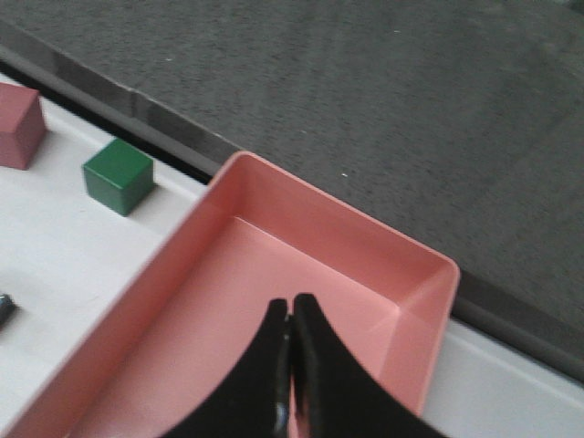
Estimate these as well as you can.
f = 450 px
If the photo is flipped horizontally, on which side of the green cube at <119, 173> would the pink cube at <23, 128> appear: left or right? right
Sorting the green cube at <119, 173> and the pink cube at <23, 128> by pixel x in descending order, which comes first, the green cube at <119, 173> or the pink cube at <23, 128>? the green cube
